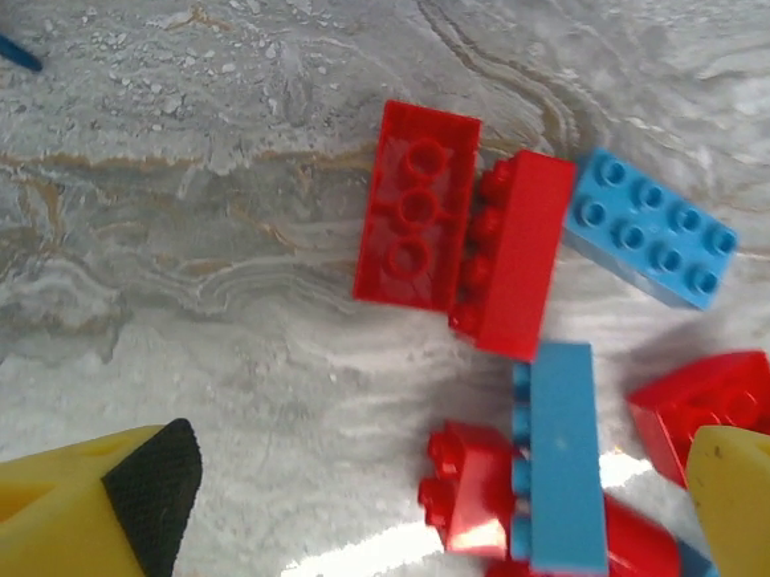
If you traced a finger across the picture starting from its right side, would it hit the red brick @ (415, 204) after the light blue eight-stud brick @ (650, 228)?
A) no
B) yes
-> B
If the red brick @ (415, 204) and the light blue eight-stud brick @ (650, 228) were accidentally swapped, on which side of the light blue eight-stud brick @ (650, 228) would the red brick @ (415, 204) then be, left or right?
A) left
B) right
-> B
